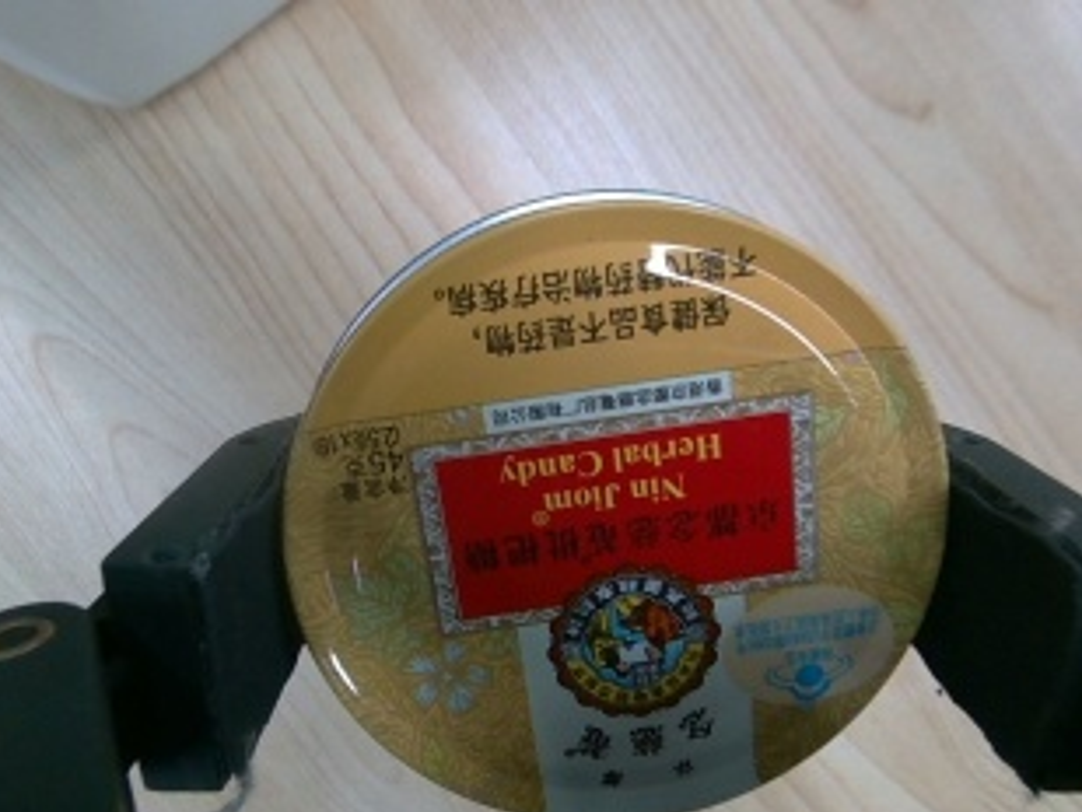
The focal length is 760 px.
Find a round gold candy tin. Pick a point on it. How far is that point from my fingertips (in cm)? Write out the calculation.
Where the fingertips would meet: pixel (598, 463), depth ~ 11.2 cm
Round gold candy tin: pixel (618, 467), depth ~ 7.4 cm
Ahead = object depth - fingertip depth = 7.4 - 11.2 = -3.8 cm
Right of the fingertips ~ -0.1 cm
Down from the fingertips ~ -0.2 cm
Total distance = sqrt(ahead**2 + right**2 + down**2) = sqrt((-3.8)**2 + (-0.1)**2 + (-0.2)**2) = 3.8 cm
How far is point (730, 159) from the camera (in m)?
0.199
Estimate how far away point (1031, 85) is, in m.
0.202
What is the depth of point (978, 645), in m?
0.078
